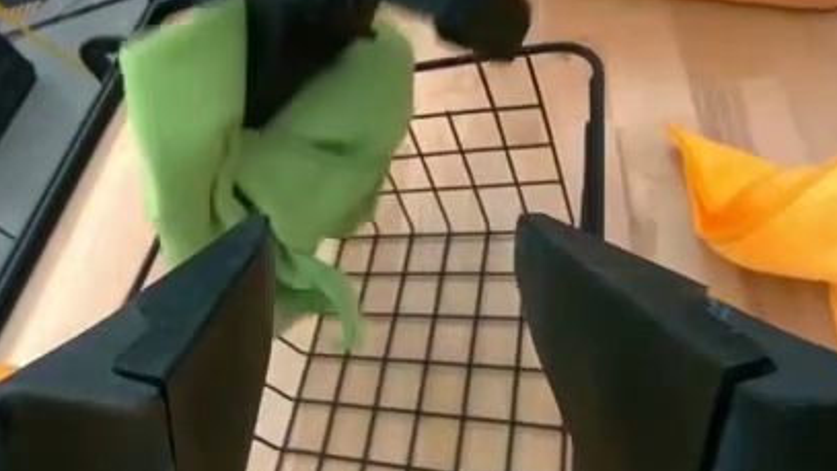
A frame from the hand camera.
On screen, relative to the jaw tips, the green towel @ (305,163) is higher.
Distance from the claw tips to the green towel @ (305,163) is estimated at 0.125 m.
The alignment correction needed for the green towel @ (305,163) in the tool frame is 0.019 m to the left and 0.032 m down.
